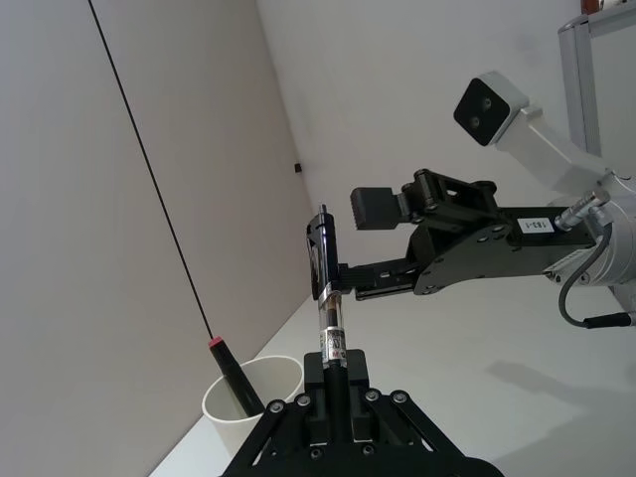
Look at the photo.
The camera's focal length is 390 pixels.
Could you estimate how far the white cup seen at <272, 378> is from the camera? Approximately 36.0cm.
